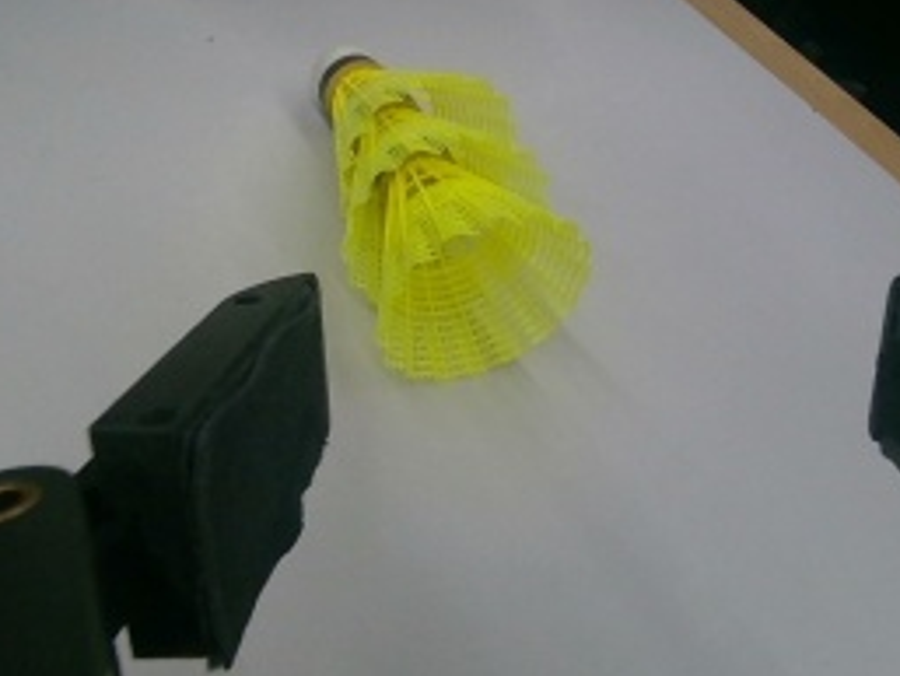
- The length of the shuttlecock at <442, 222> is what? Answer in inches. Roughly is fine. Format: JSON
- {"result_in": 4}
